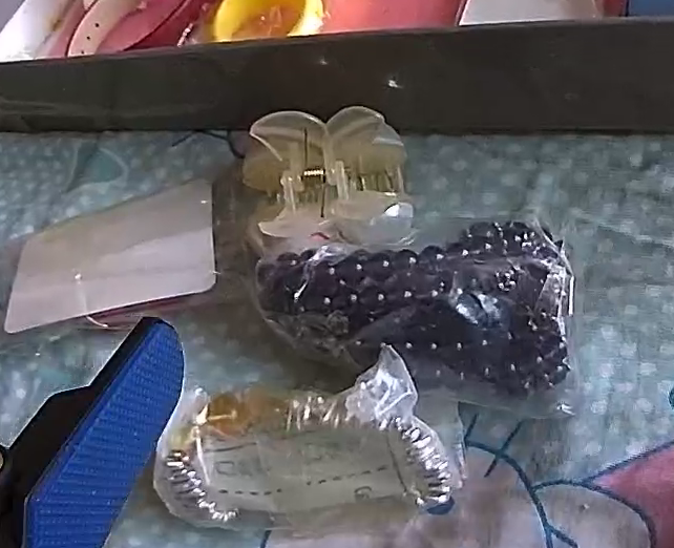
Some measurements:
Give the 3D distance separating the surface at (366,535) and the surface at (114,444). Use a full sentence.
The segment joining the surface at (366,535) and the surface at (114,444) has a length of 2.5 inches.
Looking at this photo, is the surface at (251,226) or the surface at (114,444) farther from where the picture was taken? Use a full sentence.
Of the surface at (251,226) and the surface at (114,444), the camera is farther from the surface at (251,226).
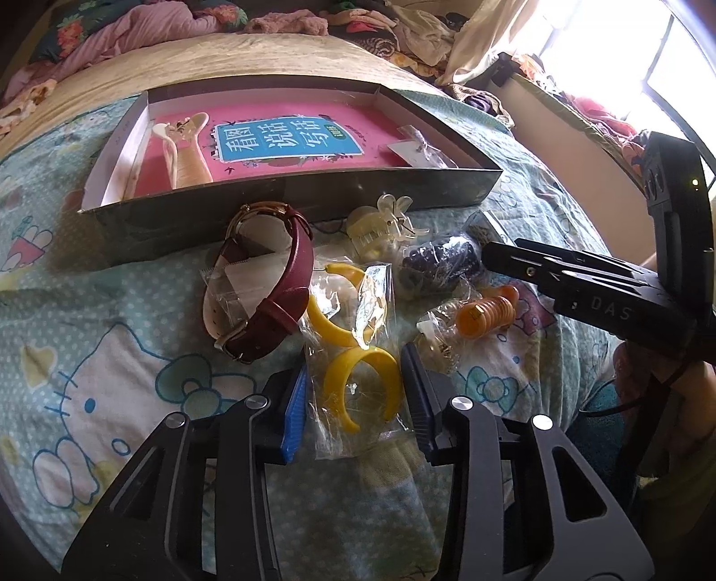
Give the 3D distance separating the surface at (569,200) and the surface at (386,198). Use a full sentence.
The segment joining the surface at (569,200) and the surface at (386,198) has a length of 18.3 inches.
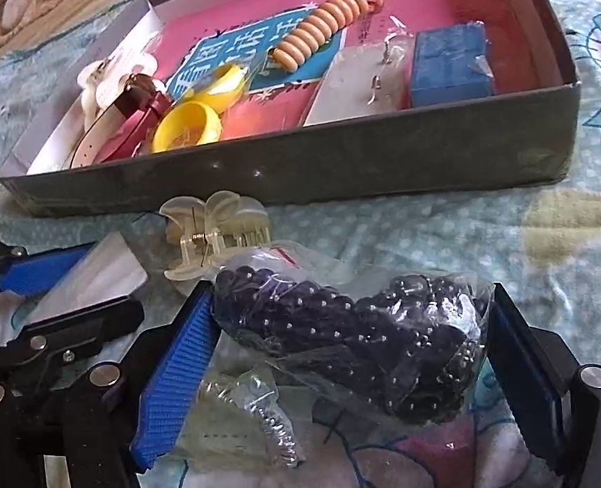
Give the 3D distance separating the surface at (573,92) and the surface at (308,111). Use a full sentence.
The segment joining the surface at (573,92) and the surface at (308,111) has a length of 4.5 inches.
